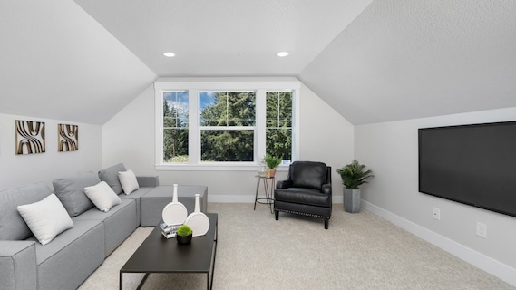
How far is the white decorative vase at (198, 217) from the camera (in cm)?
226.6
